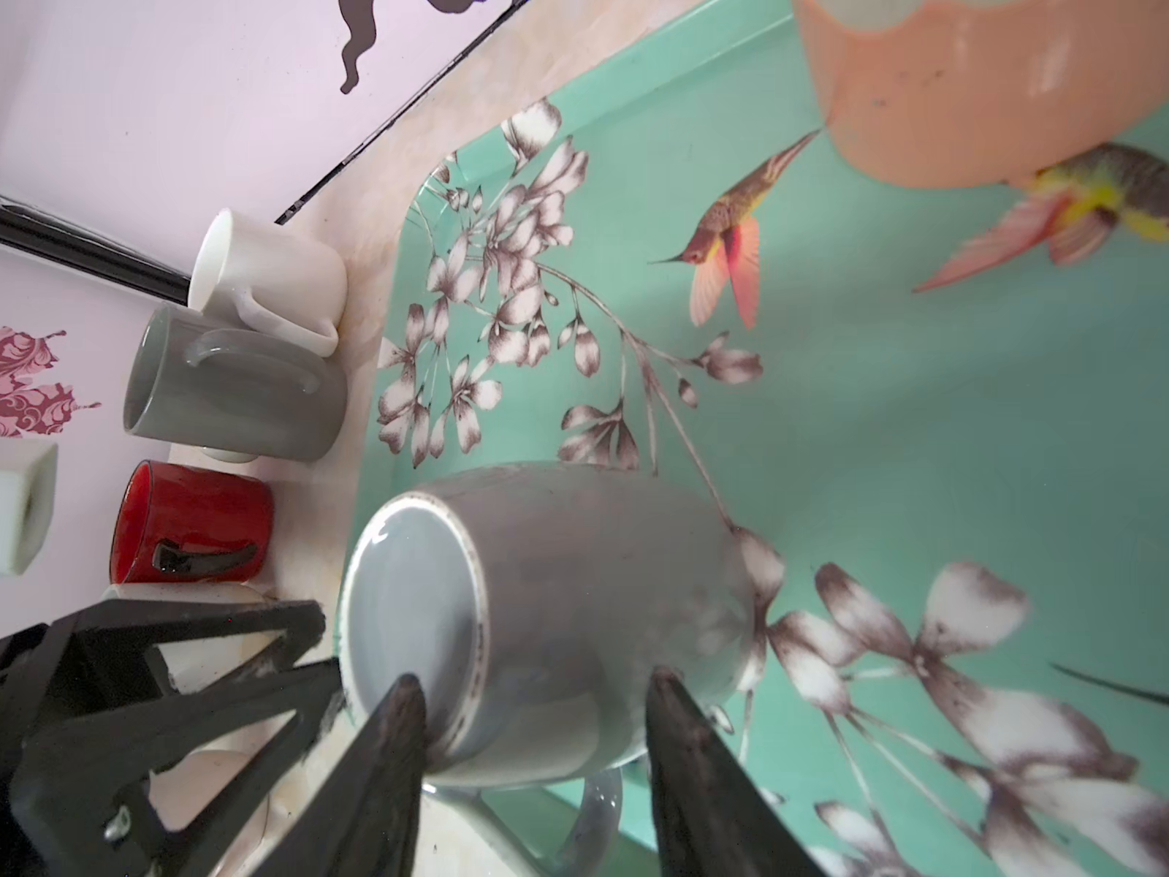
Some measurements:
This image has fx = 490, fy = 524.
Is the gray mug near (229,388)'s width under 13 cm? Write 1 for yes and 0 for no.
1
